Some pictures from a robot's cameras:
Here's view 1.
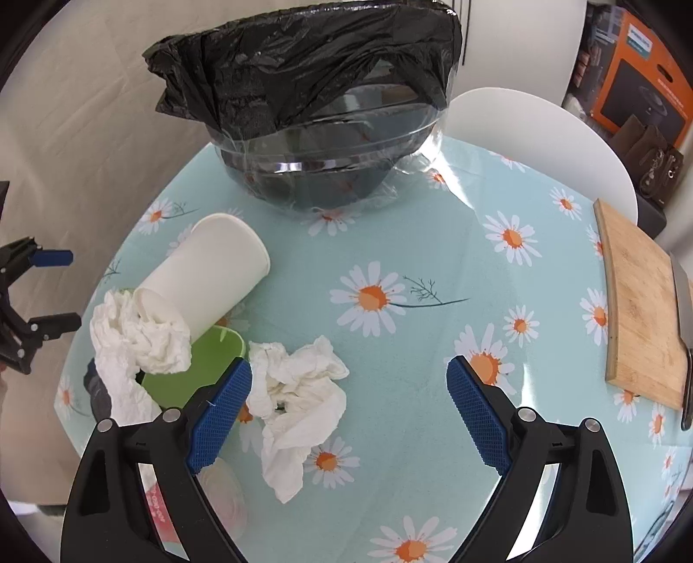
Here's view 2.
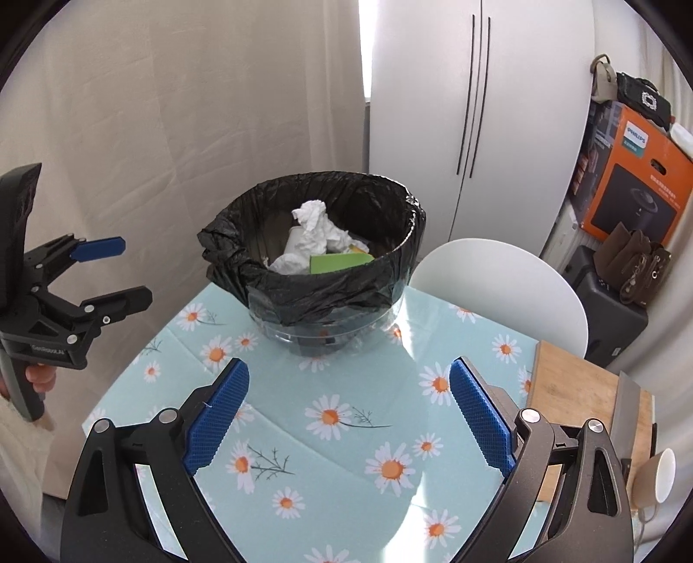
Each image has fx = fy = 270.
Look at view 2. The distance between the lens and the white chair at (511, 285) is 43.7cm.
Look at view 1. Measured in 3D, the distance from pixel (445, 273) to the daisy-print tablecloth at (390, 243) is 5.5cm.
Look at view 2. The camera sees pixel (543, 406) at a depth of 27.6cm.
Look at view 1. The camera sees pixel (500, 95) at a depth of 28.4cm.
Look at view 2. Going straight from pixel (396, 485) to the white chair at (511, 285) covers 39.7cm.
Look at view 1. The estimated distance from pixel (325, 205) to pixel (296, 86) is 11.7cm.
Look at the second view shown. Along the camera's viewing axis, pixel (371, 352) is 37.9cm out.
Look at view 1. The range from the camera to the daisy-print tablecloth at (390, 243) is 23.2cm.
